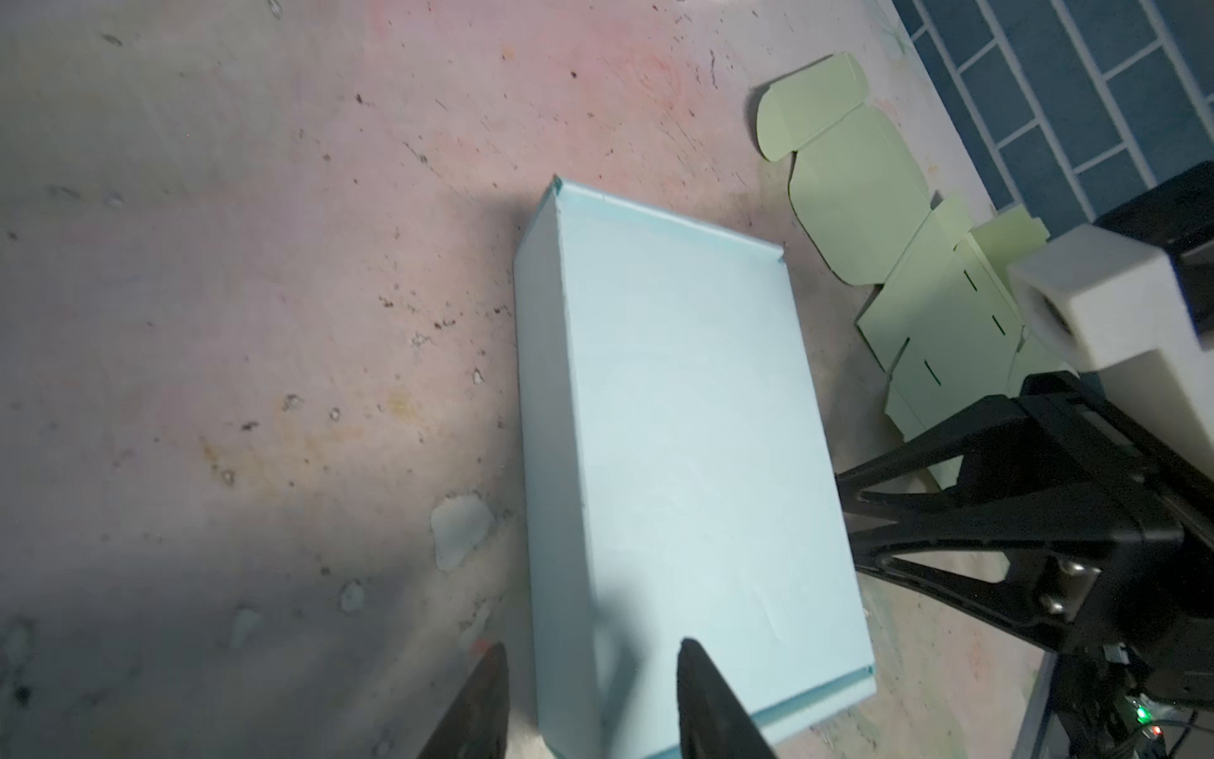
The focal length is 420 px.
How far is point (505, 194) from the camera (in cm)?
17.0
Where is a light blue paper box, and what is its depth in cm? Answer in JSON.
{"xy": [689, 539], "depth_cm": 12.1}
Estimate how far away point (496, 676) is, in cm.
8.2
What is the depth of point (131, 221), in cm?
11.4
